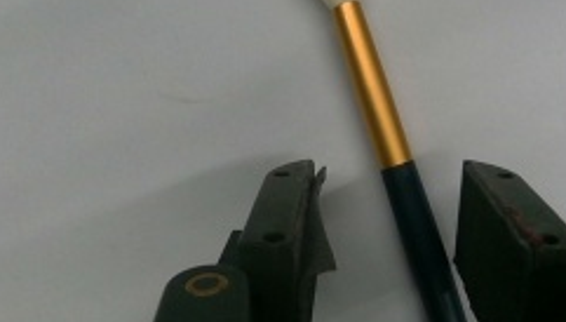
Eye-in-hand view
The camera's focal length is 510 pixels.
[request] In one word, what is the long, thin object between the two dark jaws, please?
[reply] Paintbrush
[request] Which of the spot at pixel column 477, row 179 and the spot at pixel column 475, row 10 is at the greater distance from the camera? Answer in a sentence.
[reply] In this photo, of the spot at pixel column 477, row 179 and the spot at pixel column 475, row 10, the more distant one is the spot at pixel column 475, row 10.
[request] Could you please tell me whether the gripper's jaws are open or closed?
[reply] The gripper's jaws are open.
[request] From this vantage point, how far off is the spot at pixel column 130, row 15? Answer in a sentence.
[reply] From the lens, the spot at pixel column 130, row 15 is about 11.7 cm away.
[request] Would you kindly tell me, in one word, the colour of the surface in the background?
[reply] Grey
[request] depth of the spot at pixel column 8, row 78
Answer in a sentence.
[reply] The spot at pixel column 8, row 78 lies at roughly 11.8 cm from the camera.
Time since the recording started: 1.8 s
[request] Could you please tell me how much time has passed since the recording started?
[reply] 1.8 seconds
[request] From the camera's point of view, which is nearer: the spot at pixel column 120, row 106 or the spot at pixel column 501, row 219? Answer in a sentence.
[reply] Looking at the spot at pixel column 120, row 106 and the spot at pixel column 501, row 219, what sits nearer the lens is the spot at pixel column 501, row 219.
